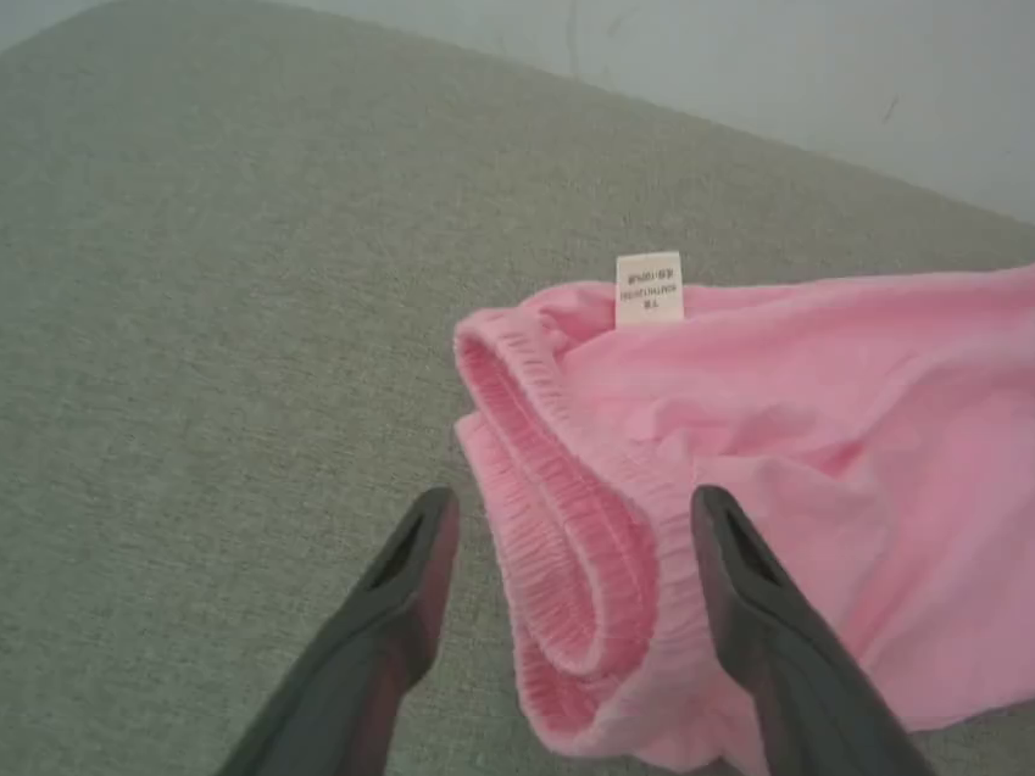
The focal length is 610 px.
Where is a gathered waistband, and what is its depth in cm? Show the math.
Pixel: (566, 545)
Endpoints: (550, 356), (643, 743)
Apparent size = sqrt((643 - 550)^2 + (743 - 356)^2) = 398 px
Actual size: about 9.0 cm
Depth = focal length * actual size / apparent size = 610 * 9.0 / 398 = 13.8 cm
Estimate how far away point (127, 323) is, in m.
0.20
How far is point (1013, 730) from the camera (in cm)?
17.6
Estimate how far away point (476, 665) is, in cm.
16.1
